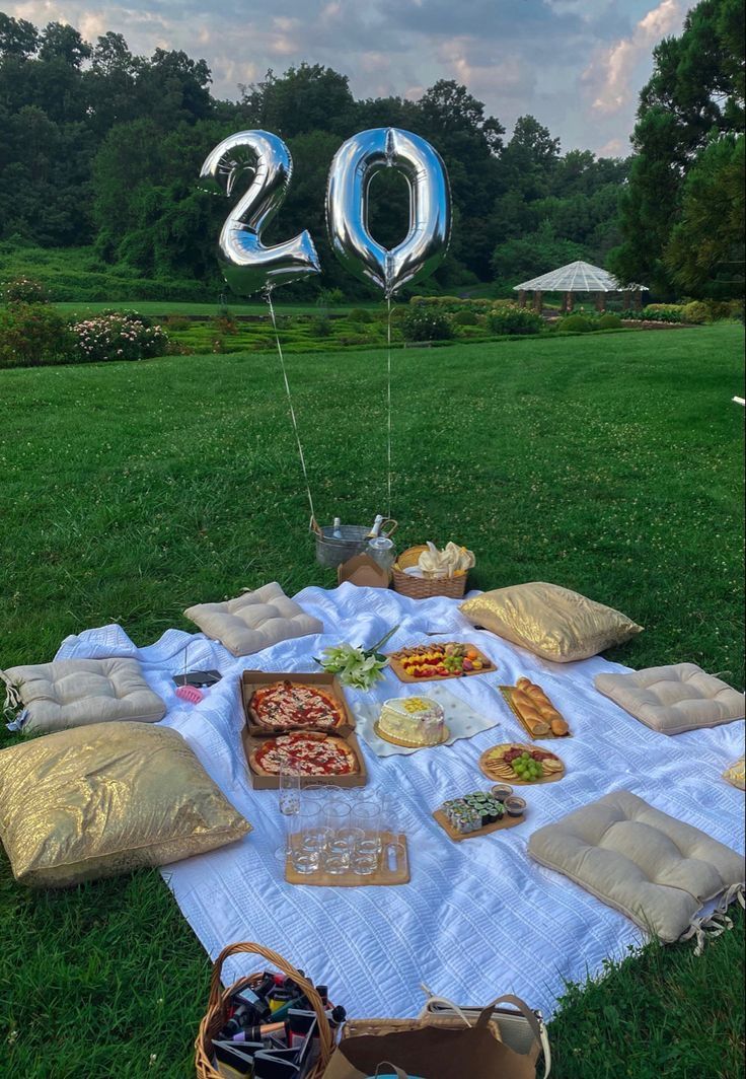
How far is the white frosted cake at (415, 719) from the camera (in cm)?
395.9
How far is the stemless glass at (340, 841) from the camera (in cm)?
309.0
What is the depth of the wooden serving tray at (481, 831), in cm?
337.1
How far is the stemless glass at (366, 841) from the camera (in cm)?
310.2
